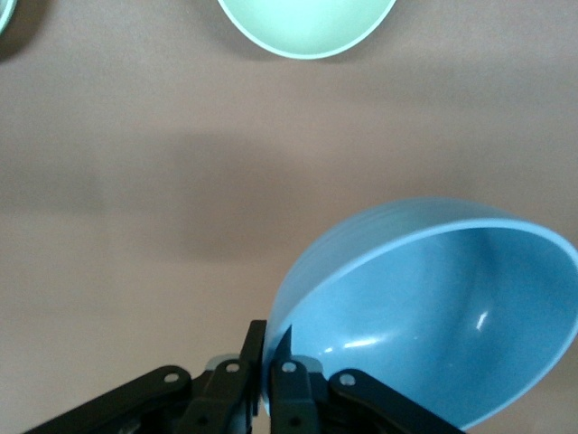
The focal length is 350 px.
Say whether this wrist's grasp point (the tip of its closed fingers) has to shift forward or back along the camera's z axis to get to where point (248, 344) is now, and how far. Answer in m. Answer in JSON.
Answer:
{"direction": "back", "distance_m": 0.027}

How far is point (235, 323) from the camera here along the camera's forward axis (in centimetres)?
42.8

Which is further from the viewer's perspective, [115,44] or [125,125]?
[125,125]

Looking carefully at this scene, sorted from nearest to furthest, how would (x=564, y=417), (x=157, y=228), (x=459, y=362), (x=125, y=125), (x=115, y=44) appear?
(x=459, y=362), (x=115, y=44), (x=125, y=125), (x=157, y=228), (x=564, y=417)

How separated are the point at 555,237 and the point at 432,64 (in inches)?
9.10

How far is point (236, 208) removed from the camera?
0.36 metres

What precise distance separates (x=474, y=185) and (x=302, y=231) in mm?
183

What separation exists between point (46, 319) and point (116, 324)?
8.3 centimetres

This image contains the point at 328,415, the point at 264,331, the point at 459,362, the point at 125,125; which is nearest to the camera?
the point at 328,415

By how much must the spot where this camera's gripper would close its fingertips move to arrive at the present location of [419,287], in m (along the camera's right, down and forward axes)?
(0.082, -0.024, 0.032)

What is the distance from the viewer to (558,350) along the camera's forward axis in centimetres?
15.3

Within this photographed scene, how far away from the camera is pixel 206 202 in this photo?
35.5 centimetres

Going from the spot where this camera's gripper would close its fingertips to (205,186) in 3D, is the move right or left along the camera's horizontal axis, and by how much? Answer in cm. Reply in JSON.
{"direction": "left", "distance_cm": 7.5}

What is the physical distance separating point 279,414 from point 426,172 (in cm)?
31.0

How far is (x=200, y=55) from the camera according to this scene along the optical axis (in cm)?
29.6

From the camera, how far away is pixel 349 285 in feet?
0.62

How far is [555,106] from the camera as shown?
323 mm

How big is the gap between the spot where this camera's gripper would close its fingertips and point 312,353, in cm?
3.5

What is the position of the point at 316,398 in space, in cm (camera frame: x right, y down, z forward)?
(0.8, 5.5, 10.9)

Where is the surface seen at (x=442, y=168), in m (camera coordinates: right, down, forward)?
(0.151, -0.052, 0.347)

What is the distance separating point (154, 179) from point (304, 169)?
5.81 inches

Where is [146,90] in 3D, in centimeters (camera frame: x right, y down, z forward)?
(-12.8, -11.5, 30.7)

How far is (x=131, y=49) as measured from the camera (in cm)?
29.2

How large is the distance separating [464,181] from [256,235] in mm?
222

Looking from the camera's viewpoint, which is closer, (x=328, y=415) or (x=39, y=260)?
(x=328, y=415)

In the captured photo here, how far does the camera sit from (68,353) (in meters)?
0.44

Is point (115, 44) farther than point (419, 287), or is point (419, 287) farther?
point (115, 44)
